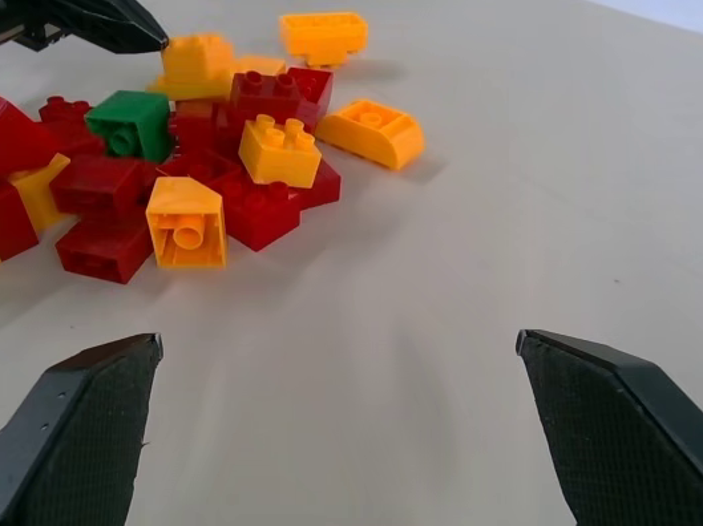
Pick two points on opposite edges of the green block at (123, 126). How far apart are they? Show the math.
True span ≈ 3.8 cm
Edge pixels: (89, 126), (168, 126)
Span in pixels = 168 − 89 = 79 px
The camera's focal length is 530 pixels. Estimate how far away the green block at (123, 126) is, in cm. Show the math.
Distance from the camera = focal length × true span / span in pixels = 530 × 3.8 / 79 = 25.5 cm
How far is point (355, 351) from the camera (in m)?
0.197
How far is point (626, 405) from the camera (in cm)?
7.0
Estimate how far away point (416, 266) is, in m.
0.234
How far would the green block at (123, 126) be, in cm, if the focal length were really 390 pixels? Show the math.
Distance from the camera = focal length × true span / span in pixels = 390 × 3.8 / 79 = 18.8 cm
